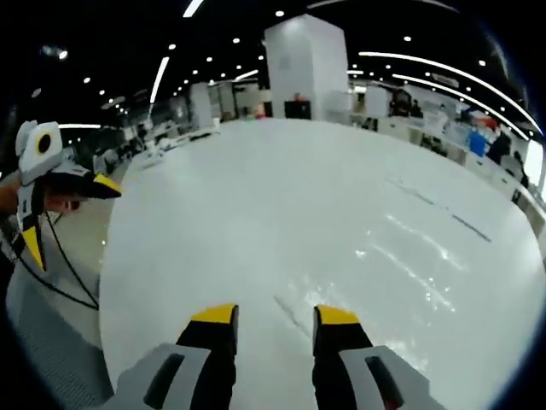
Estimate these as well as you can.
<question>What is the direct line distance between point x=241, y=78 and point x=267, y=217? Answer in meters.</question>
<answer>~5.758 metres.</answer>
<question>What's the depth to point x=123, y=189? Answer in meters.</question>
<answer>~0.485 metres.</answer>
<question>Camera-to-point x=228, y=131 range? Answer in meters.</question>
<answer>~0.982 metres.</answer>
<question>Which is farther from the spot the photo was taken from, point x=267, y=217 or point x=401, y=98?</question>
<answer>Point x=401, y=98.</answer>
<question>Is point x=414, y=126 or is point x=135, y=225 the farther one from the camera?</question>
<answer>Point x=414, y=126.</answer>
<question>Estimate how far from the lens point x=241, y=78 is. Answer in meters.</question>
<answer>~4.133 metres.</answer>
